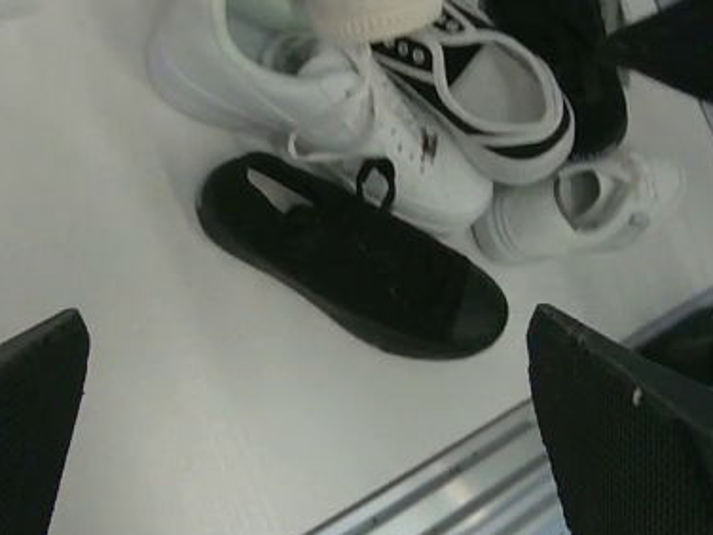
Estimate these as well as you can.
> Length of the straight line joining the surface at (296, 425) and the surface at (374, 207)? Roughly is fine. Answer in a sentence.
I'd say 16 cm.
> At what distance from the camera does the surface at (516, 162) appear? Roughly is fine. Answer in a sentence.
It's about 52 cm away.
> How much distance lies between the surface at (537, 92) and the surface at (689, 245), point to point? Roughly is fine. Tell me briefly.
36 cm or so.
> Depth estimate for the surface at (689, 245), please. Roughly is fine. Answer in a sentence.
I'd estimate 77 cm.
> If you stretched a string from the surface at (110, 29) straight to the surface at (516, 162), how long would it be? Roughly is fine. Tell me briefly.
Just about 30 cm.
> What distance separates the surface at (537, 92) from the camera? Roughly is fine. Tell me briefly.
Somewhere near 49 cm.
